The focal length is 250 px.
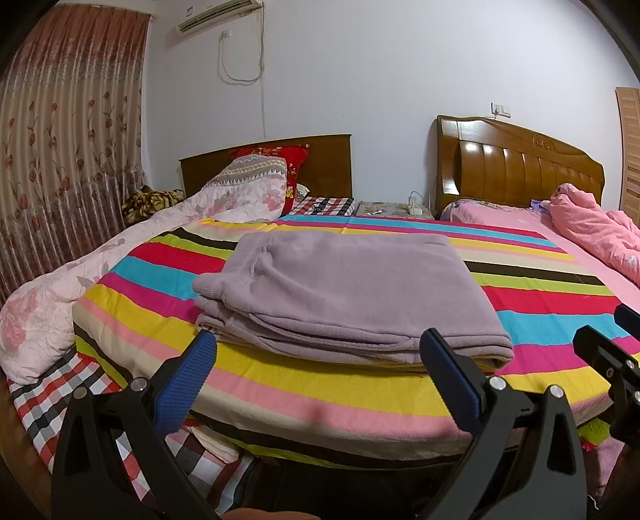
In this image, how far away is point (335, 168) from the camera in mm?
1680

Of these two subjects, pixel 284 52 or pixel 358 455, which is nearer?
pixel 358 455

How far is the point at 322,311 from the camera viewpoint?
22.3 centimetres

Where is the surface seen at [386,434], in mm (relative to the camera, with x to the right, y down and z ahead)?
(51, 130, 150)

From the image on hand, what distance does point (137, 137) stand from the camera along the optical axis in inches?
66.01

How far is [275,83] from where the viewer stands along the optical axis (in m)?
1.495

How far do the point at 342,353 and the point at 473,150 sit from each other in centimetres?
168.5

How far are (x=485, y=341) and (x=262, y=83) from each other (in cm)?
206.1

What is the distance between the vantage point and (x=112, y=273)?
0.423 metres

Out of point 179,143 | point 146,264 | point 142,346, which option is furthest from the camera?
point 179,143

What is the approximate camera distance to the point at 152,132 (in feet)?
5.976

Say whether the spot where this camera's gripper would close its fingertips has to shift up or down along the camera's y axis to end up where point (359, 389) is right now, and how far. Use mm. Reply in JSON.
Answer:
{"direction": "down", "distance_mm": 73}

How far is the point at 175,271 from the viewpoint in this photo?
1.328 feet

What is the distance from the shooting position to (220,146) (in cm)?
179.6

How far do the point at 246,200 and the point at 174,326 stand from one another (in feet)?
3.701

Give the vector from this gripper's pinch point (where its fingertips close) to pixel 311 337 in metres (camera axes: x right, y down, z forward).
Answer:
(-0.006, 0.027, 0.068)

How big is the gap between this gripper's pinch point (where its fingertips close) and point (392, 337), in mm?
83

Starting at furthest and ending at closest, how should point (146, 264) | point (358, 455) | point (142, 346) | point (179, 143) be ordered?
point (179, 143) → point (146, 264) → point (142, 346) → point (358, 455)

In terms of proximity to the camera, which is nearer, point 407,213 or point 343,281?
point 343,281

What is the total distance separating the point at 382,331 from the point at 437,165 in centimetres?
167.9

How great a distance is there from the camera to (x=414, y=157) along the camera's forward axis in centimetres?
154.6

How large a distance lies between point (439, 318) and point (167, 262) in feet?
1.594

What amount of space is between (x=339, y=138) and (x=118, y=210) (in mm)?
1969

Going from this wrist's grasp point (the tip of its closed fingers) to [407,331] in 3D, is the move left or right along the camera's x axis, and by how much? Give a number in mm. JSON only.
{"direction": "right", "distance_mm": 73}

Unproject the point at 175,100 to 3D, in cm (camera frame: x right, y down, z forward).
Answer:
(-134.4, -152.4, 164.8)

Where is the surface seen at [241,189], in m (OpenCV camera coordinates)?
(-0.461, -0.438, 1.377)
